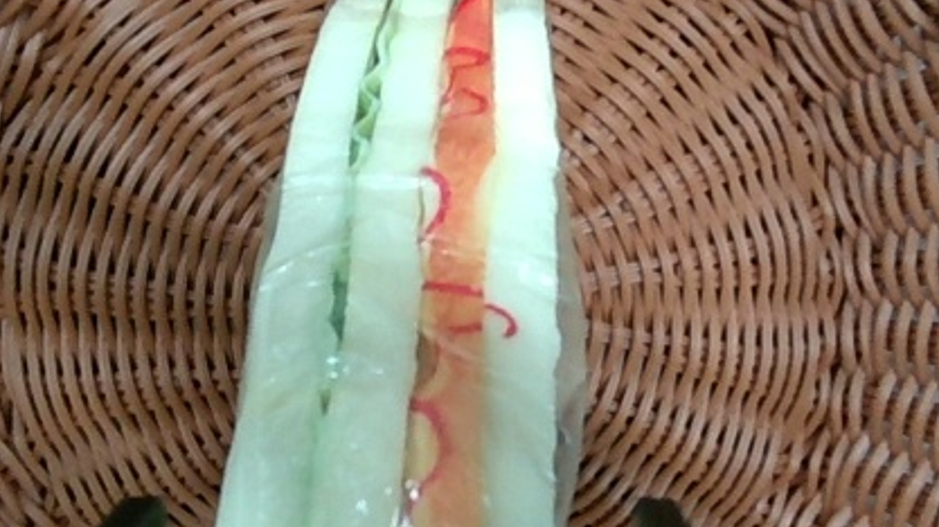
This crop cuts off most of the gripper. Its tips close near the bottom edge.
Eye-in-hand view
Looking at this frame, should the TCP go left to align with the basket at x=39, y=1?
yes
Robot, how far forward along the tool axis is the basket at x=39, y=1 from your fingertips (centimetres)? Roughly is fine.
6 centimetres
